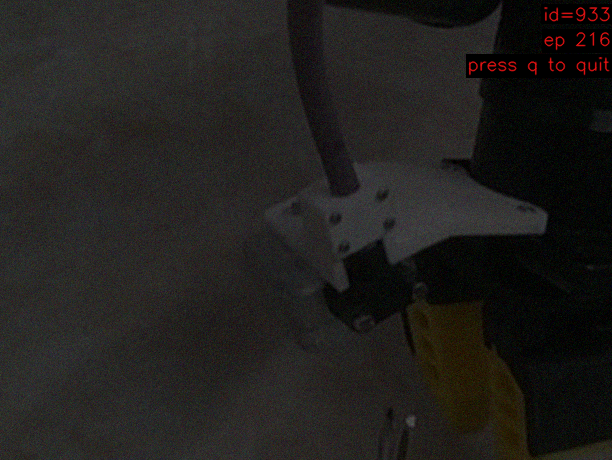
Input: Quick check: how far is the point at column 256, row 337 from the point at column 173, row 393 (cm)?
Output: approximately 4.6 cm
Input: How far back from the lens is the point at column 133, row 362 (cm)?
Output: approximately 37.2 cm
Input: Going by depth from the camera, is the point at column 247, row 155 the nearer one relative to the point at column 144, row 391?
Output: no
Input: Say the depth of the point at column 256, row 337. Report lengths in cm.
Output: approximately 38.6 cm
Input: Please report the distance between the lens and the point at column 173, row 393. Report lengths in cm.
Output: approximately 35.9 cm
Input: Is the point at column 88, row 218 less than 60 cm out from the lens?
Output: yes
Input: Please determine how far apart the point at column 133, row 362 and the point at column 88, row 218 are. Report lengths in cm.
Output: approximately 10.0 cm
